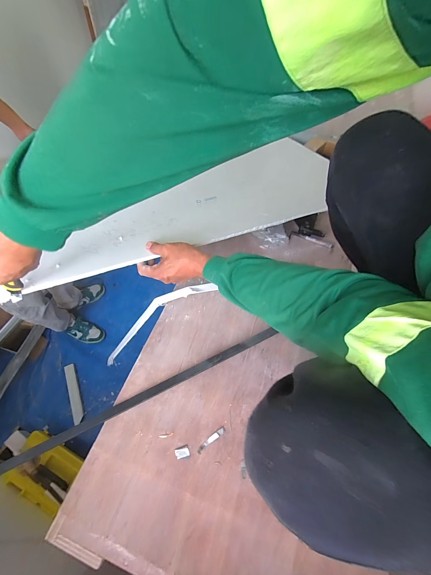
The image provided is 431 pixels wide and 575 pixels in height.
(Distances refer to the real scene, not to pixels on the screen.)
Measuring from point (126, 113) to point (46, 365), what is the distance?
1.372 metres

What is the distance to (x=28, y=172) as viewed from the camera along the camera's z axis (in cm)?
24.1

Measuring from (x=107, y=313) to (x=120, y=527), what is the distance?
3.689 ft

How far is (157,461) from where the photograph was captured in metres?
0.447

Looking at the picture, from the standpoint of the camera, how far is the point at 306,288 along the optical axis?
33.9cm

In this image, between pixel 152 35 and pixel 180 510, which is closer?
pixel 152 35

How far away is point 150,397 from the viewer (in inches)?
20.13

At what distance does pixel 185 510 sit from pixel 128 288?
1.243 m

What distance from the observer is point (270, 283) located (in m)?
0.374

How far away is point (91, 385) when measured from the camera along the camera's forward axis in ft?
3.732

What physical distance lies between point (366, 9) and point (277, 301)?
0.261 metres

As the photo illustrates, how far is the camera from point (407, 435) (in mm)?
170

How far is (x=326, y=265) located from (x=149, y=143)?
2.279ft

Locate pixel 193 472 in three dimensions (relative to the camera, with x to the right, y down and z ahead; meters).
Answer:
(-0.046, 0.384, 0.443)

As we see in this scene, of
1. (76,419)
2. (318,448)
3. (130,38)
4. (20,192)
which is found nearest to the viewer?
(318,448)

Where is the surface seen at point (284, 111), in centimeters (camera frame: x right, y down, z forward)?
(5.0, -12.7, 21.1)

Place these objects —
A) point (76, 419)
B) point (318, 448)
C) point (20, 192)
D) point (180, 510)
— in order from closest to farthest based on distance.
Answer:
point (318, 448), point (20, 192), point (180, 510), point (76, 419)

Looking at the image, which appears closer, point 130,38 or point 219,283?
point 130,38

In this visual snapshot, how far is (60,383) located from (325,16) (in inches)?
57.17

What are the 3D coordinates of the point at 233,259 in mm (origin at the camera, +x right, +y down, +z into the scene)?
(27, -37, 425)

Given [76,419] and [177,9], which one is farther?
[76,419]

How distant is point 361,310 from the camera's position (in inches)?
10.18

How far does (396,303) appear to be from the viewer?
0.824 feet
